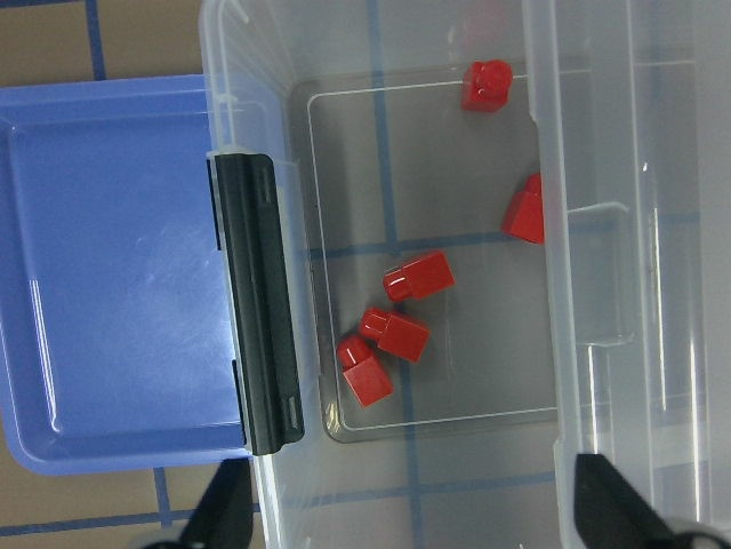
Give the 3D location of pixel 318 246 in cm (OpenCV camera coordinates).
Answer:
(-4.5, -2.7, 46.9)

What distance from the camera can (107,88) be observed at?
0.427 m

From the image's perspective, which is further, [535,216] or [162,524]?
[162,524]

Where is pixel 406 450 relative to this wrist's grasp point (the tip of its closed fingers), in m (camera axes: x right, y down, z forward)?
(0.023, 0.104, 0.334)

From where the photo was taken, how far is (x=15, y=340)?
45.0 cm

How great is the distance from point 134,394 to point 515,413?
0.350 meters

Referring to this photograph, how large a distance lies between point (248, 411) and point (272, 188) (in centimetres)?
12.9

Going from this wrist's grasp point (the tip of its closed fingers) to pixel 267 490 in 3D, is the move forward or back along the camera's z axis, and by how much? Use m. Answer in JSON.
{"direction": "forward", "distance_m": 0.156}

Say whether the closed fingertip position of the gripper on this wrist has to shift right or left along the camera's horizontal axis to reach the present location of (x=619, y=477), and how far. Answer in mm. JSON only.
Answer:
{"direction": "right", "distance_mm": 49}

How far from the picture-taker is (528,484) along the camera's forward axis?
1.654ft

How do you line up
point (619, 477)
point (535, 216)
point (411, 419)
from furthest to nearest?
point (411, 419), point (535, 216), point (619, 477)

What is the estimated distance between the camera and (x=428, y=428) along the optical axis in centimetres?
49.3

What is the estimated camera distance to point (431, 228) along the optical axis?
0.471 meters

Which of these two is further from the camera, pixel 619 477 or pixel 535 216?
pixel 535 216

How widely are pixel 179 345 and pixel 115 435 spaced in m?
0.102

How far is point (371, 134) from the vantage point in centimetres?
45.9

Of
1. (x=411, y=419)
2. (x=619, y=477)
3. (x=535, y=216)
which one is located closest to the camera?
(x=619, y=477)

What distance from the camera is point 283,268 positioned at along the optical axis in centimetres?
31.0

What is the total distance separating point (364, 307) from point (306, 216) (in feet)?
0.313

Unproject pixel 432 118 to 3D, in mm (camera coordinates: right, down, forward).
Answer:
(55, -137, 459)

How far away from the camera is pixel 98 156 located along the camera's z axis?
45.4cm

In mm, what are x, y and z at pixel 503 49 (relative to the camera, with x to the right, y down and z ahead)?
(110, -185, 433)

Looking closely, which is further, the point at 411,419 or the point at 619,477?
the point at 411,419

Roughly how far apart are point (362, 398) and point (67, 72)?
37.2 cm

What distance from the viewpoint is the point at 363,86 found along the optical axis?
0.454m

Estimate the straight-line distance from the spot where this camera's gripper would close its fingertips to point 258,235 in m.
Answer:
0.178

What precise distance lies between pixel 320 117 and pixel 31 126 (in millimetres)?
244
